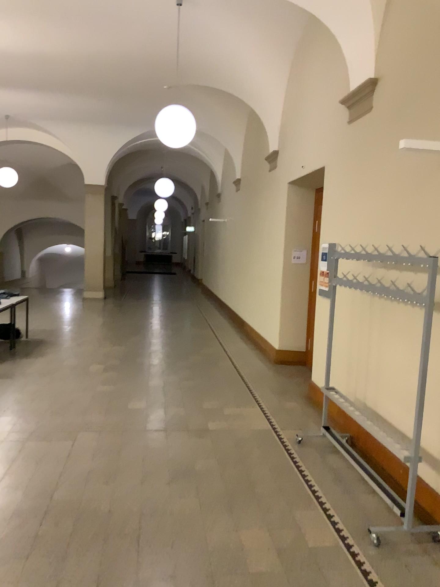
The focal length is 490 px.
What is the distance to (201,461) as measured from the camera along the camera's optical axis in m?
3.91

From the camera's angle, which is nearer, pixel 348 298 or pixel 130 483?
pixel 130 483

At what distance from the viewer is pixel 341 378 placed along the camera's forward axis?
4492mm

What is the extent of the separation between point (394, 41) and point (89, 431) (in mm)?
4190

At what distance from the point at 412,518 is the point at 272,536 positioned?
874 millimetres

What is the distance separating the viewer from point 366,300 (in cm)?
427

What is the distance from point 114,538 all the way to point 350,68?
4.30 meters

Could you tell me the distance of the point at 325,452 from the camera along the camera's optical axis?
4.18m

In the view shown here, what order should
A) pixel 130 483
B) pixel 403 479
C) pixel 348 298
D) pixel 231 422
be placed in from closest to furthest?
pixel 403 479 < pixel 130 483 < pixel 348 298 < pixel 231 422

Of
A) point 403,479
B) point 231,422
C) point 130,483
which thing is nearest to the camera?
point 403,479

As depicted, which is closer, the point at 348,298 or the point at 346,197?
the point at 348,298

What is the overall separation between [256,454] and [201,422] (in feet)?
2.61

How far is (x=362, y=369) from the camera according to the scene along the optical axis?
173 inches

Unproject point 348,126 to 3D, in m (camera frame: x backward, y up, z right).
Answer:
(-4.75, 1.57, 1.26)

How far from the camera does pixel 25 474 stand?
354 centimetres

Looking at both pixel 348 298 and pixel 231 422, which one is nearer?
pixel 348 298

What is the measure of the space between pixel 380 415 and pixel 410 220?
1.54 m

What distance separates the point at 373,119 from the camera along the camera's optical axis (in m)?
4.25

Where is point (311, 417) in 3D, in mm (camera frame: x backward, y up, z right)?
(-4957, -1328, 944)

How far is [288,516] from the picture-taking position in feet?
10.5

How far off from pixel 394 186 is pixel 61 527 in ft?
11.0

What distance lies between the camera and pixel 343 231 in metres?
4.86

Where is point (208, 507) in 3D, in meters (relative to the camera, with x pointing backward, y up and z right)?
(-3.25, -1.47, -0.07)
